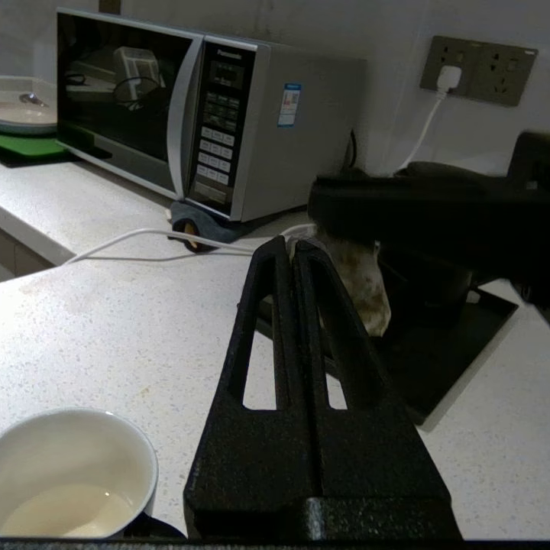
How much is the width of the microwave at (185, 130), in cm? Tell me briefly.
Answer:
The true width of the microwave at (185, 130) is 26.5 centimeters.
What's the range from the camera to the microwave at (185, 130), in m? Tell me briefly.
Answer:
Along the camera's viewing axis, the microwave at (185, 130) is 0.755 meters out.
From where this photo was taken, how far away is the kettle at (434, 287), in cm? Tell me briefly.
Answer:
From where the picture was taken, the kettle at (434, 287) is about 63.0 centimeters away.
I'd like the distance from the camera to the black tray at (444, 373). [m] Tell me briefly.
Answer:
The estimated depth of the black tray at (444, 373) from the camera is 0.542 meters.
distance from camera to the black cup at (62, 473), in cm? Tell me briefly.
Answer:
From the lens, the black cup at (62, 473) is about 29.9 centimeters away.
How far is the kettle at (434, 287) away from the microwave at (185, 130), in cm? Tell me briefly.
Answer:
Between the kettle at (434, 287) and the microwave at (185, 130), the distance is 42.5 centimeters.
